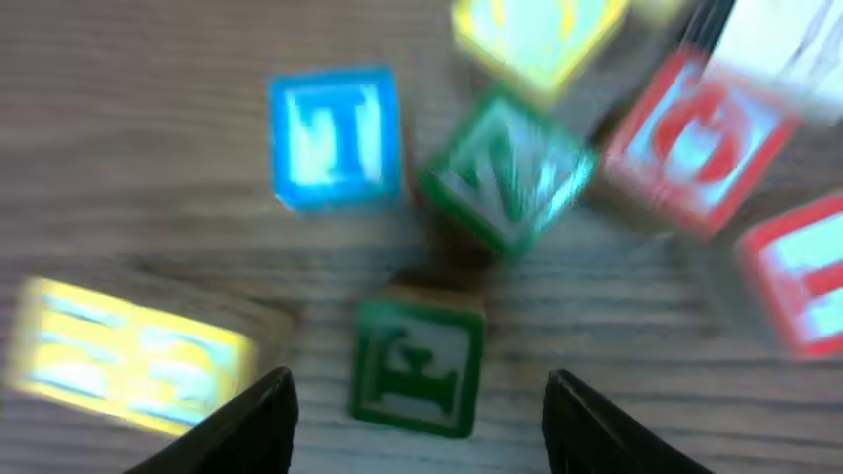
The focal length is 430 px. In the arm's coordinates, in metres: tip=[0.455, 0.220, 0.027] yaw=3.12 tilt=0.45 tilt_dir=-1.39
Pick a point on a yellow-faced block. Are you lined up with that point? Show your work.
Yellow-faced block: at (112, 356)
Spot straight below the gripper: (417, 388)
Gap right in the picture ~ -0.078 m
Gap up in the picture ~ 0.004 m
Picture right, in the arm's axes = (cos(yaw), sin(yaw)) = (cos(3.12), sin(3.12)) = (-1.000, 0.022)
Picture up, in the arm's axes = (-sin(yaw), cos(yaw)) = (-0.022, -1.000)
Move = gap right * picture right + gap up * picture up = -0.078 * (-1.000, 0.022) + 0.004 * (-0.022, -1.000) = (0.078, -0.006) m
Target = tip + move = (0.455, 0.220) + (0.078, -0.006) = (0.533, 0.214) m
Length of the move = sqrt(0.078**2 + (-0.006)**2) = 0.078 m
Lined up (within 0.02 m)? 0.078 >= 0.02, so no
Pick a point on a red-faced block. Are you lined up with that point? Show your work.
Red-faced block: at (698, 140)
Spot straight below the gripper: (417, 388)
Gap right in the picture ~ 0.060 m
Gap up in the picture ~ 0.056 m
Picture right, in the arm's axes = (cos(yaw), sin(yaw)) = (cos(3.12), sin(3.12)) = (-1.000, 0.022)
Picture up, in the arm's axes = (-sin(yaw), cos(yaw)) = (-0.022, -1.000)
Move = gap right * picture right + gap up * picture up = 0.060 * (-1.000, 0.022) + 0.056 * (-0.022, -1.000) = (-0.061, -0.055) m
Target = tip + move = (0.455, 0.220) + (-0.061, -0.055) = (0.394, 0.165) m
Length of the move = sqrt((-0.061)**2 + (-0.055)**2) = 0.082 m
Lined up (within 0.02 m)? 0.082 >= 0.02, so no
